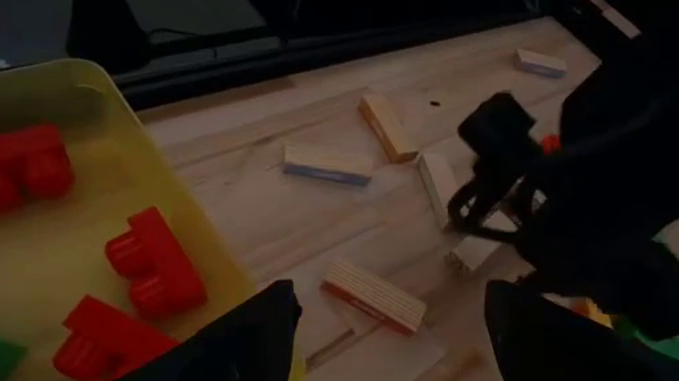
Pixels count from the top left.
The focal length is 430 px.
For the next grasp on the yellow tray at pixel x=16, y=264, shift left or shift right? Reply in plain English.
Left, no doubt.

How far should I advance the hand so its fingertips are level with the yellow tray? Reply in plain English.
Around 14.0 centimeters to go.

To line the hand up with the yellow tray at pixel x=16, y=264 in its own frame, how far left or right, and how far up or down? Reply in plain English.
It's 21.8 centimeters to the left and 5.5 centimeters down in the gripper's frame.

